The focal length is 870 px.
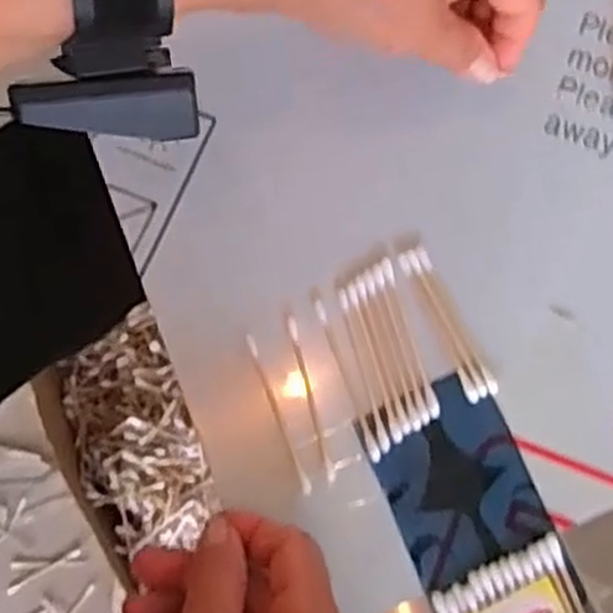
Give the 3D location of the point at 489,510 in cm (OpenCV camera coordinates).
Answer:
(7.7, 8.4, 37.5)

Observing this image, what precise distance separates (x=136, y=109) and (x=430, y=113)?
0.486ft

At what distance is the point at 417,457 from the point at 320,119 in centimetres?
16.3

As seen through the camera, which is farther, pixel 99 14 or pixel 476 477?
pixel 476 477

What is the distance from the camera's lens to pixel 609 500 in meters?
0.373

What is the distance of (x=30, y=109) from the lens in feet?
1.082

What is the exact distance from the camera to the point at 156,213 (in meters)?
0.410

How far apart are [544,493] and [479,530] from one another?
0.102ft

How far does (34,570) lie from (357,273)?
22.49 inches

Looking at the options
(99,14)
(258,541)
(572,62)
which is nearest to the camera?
(99,14)

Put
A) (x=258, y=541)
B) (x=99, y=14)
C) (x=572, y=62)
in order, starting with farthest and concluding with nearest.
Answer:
(x=572, y=62)
(x=258, y=541)
(x=99, y=14)

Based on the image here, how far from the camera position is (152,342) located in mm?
827

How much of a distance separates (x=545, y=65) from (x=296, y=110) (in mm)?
123

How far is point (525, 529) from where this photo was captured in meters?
0.372

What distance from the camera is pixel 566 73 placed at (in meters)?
0.405

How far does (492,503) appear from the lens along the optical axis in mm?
376

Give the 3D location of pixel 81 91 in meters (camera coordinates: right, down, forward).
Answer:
(-0.087, -0.083, 0.331)

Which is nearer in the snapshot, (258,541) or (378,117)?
(258,541)

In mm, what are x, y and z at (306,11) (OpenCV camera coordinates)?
(0, -115, 329)

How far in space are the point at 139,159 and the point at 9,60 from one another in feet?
0.345

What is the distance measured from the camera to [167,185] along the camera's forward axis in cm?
41.2

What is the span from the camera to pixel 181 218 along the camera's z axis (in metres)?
0.409

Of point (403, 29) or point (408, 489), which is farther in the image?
point (408, 489)
